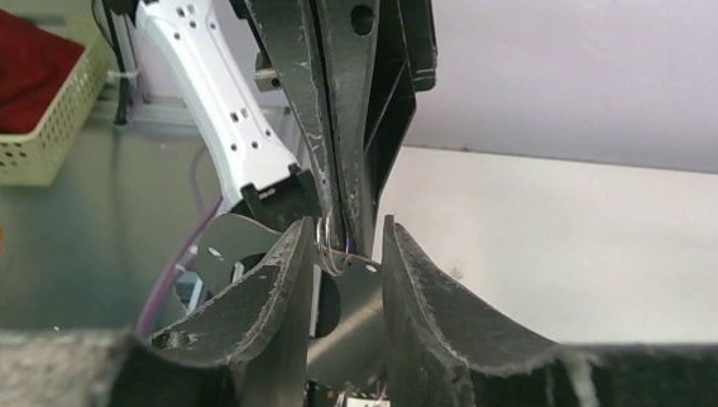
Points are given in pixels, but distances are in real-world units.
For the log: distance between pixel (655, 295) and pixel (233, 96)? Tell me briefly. Straight line: 0.500 meters.
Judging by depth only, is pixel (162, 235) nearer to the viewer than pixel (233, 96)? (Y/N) N.
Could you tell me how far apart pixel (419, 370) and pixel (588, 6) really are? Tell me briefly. Estimated: 0.701 meters.
